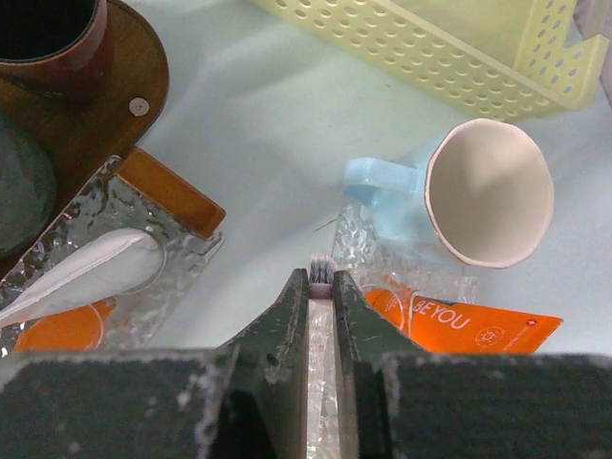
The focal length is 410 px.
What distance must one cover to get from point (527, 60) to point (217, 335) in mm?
341

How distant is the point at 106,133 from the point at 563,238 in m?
0.385

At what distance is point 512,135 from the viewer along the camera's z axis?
0.739 feet

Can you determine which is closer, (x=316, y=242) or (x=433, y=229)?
(x=433, y=229)

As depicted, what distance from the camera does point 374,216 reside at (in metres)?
0.279

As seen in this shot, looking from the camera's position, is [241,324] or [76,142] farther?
[241,324]

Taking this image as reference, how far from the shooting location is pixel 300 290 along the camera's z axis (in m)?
0.120

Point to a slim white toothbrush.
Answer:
(320, 265)

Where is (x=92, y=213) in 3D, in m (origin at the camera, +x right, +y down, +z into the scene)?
(-0.110, -0.008, 0.216)

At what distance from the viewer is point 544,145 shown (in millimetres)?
368

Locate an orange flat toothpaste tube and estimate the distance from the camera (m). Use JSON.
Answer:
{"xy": [464, 325], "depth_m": 0.213}

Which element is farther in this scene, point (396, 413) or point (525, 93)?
point (525, 93)

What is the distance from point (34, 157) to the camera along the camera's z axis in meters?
0.212

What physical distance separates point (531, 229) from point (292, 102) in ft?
0.620

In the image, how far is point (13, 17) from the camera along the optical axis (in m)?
0.204

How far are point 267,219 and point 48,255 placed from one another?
0.140m

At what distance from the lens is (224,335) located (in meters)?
0.293

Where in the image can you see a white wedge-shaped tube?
(77,273)

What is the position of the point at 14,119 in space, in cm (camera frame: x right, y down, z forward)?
(-17.1, -6.5, 24.7)

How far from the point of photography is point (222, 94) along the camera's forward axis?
301mm
